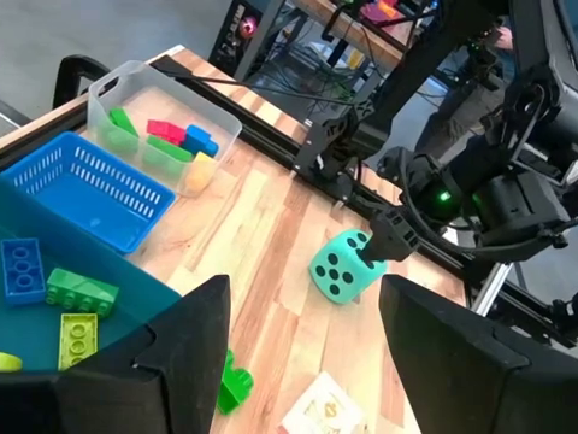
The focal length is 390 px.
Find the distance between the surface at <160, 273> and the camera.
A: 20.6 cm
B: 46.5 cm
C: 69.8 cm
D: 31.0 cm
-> B
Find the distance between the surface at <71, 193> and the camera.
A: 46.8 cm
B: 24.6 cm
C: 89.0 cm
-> A
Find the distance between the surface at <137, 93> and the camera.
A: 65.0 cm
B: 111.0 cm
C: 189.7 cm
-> A
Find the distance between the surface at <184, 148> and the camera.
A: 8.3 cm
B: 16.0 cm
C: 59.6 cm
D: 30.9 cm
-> C
